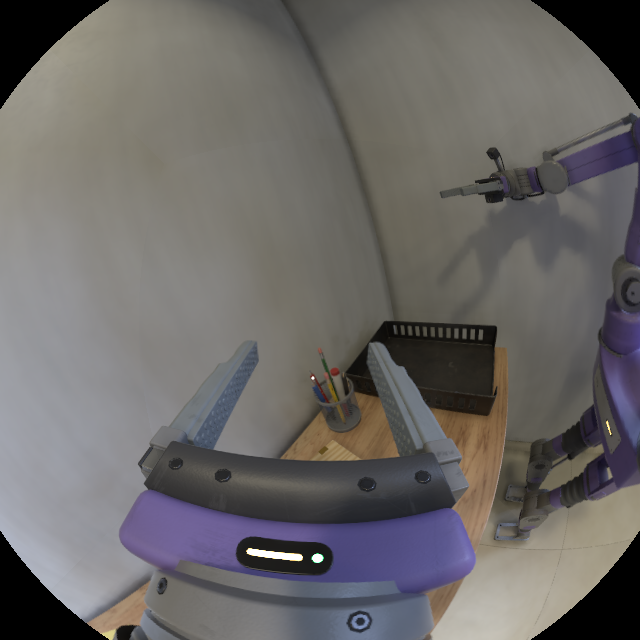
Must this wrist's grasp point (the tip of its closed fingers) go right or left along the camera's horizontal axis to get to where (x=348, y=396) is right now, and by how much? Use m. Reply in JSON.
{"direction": "right", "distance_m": 0.060}

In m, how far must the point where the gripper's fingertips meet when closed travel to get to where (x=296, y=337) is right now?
0.319

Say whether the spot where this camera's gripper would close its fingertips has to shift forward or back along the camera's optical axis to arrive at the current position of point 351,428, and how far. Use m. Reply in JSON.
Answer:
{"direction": "forward", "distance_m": 0.284}

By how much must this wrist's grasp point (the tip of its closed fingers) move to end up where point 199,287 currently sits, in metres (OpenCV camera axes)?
(-0.178, -0.073, 0.149)

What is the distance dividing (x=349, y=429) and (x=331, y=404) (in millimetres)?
91

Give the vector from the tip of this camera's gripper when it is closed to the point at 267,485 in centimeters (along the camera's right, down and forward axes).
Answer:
(-0.7, 1.7, -12.1)

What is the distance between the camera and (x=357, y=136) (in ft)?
1.937

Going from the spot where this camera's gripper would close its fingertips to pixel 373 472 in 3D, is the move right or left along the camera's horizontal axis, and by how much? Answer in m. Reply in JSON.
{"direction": "right", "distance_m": 0.019}

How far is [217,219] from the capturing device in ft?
1.075

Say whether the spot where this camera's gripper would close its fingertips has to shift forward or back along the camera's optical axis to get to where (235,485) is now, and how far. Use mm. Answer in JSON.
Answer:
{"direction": "back", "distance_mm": 122}

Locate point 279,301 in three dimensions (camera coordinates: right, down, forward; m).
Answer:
(-0.079, -0.036, 0.442)

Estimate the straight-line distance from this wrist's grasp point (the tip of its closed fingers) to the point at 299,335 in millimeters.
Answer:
324

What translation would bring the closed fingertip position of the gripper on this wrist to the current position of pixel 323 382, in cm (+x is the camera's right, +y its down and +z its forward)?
(1.3, 11.0, 31.7)

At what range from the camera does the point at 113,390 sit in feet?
0.693

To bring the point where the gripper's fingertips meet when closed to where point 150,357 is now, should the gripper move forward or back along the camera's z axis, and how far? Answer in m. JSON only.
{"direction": "forward", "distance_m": 0.092}

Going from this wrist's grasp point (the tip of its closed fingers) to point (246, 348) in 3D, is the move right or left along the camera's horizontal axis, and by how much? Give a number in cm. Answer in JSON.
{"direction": "left", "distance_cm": 4.4}

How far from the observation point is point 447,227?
1.969 ft

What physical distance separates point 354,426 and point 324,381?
0.119 meters

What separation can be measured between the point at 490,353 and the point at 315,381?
0.461 metres
